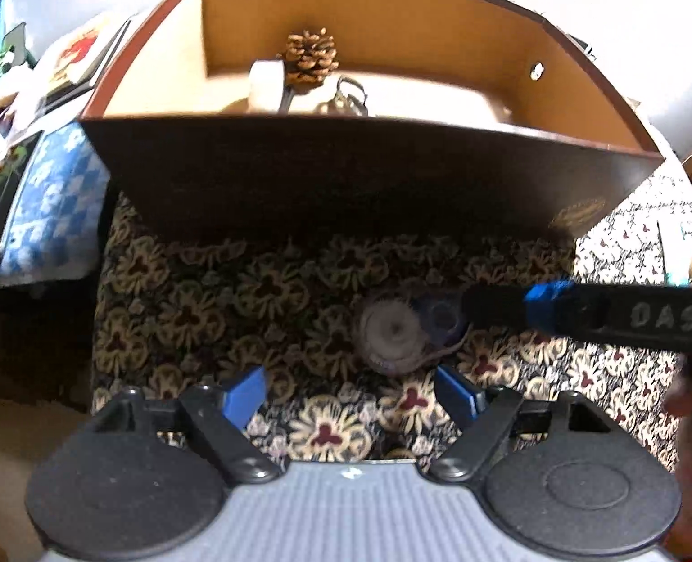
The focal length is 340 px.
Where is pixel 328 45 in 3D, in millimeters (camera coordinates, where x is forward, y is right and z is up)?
(236, -16, 202)

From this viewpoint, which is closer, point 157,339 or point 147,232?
point 157,339

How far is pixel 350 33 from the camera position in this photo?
24.3cm

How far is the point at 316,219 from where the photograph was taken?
175 millimetres

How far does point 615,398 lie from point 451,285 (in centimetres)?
16.4

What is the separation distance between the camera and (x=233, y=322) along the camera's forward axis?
0.578ft

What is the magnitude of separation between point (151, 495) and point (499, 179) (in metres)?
0.167

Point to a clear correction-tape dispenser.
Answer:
(398, 331)

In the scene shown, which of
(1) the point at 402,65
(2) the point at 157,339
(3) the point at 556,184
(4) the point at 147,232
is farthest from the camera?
(1) the point at 402,65

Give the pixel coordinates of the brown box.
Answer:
(371, 124)

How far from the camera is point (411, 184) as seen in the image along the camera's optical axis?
0.143 metres

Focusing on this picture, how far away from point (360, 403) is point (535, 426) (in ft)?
0.328

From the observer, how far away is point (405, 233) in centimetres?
20.4

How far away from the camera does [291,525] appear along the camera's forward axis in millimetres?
44

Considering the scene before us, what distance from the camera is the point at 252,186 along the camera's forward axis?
137 mm

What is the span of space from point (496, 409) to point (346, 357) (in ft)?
0.341

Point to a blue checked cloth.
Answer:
(52, 214)

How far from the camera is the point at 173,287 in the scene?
18.0 centimetres

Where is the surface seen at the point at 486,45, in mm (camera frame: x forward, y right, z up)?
(247, 135, 233)
